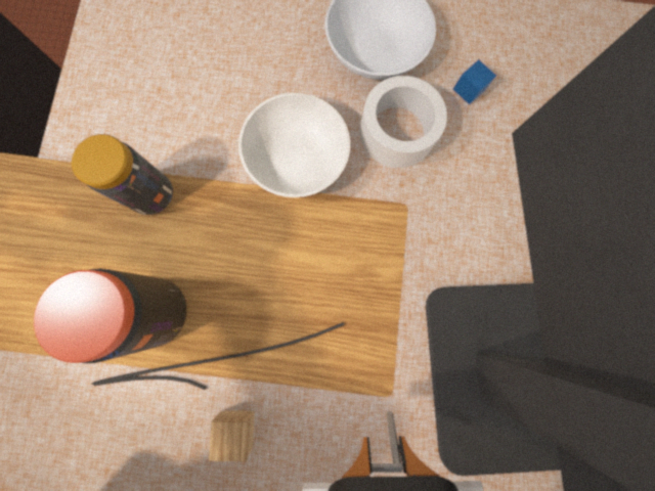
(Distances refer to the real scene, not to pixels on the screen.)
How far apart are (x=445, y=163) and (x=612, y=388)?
31.9cm

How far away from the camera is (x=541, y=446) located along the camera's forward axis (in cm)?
40.5

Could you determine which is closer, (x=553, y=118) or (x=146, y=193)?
(x=553, y=118)

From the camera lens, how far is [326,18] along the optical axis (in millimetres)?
456

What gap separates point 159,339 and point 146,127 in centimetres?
29.1

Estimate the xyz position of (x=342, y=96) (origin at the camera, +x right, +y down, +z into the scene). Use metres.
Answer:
(0.021, -0.212, 0.487)

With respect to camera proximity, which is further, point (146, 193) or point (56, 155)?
point (56, 155)

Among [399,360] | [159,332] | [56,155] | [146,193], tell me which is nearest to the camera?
[159,332]

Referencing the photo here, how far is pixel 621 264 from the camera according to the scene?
0.799 feet

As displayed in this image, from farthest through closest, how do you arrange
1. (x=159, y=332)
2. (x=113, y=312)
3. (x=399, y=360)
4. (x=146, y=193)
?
1. (x=399, y=360)
2. (x=146, y=193)
3. (x=159, y=332)
4. (x=113, y=312)

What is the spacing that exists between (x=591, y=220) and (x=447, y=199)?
0.672 feet

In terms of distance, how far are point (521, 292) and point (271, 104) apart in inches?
15.74

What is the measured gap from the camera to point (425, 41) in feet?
1.548

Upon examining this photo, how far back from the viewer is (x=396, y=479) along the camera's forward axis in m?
0.244

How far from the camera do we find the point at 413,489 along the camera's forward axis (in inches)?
9.30

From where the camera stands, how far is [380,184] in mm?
466

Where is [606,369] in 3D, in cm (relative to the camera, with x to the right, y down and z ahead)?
(21.2, 9.5, 26.0)

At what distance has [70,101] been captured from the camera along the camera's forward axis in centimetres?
47.6

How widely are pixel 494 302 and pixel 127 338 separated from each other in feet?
1.351

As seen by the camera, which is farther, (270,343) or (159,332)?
(270,343)

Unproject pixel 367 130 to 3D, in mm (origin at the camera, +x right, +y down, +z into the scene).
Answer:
(51, -145, 431)

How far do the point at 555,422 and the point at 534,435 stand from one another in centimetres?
16.1

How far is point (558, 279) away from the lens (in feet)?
1.012
